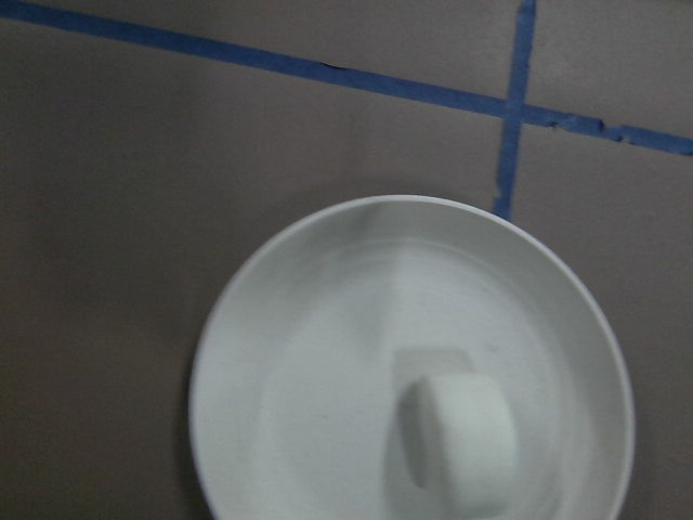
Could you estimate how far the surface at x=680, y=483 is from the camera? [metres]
I'd say 0.261 metres.
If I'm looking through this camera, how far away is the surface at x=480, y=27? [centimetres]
The depth is 27.0 centimetres.
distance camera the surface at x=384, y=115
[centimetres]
About 26.4 centimetres.
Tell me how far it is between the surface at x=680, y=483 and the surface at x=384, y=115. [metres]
I'd say 0.247 metres.
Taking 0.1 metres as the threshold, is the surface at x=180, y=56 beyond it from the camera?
yes
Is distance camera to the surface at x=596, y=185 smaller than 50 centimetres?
yes
